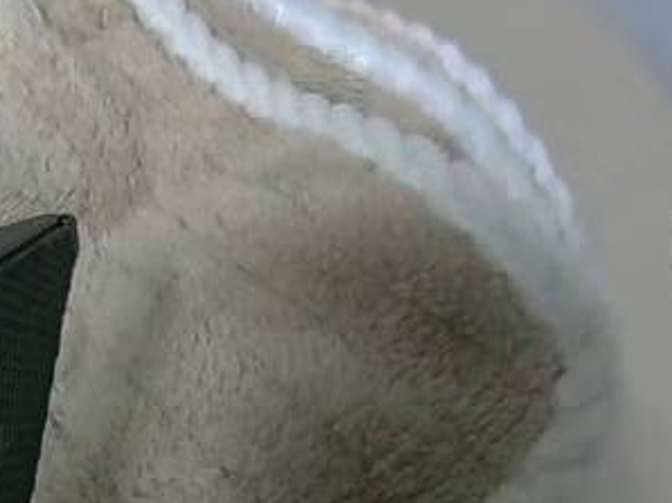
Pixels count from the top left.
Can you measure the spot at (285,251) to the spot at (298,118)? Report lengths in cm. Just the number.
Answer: 3.1
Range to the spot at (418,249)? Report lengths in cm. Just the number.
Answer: 12.6
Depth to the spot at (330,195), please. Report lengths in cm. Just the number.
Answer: 13.4
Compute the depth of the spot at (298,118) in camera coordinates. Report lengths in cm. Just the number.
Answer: 15.1
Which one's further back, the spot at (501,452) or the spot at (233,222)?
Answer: spot at (233,222)
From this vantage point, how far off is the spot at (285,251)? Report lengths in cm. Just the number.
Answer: 13.0
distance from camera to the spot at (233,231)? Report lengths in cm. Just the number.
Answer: 13.5
